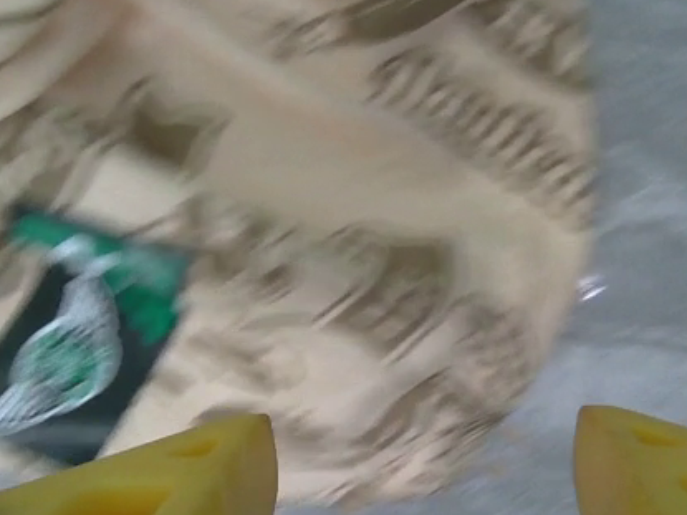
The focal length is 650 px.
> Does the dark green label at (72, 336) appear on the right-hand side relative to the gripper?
no
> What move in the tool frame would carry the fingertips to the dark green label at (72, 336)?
3.2 in left, 0.8 in down, 2.1 in forward
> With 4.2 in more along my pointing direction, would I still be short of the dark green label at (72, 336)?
no
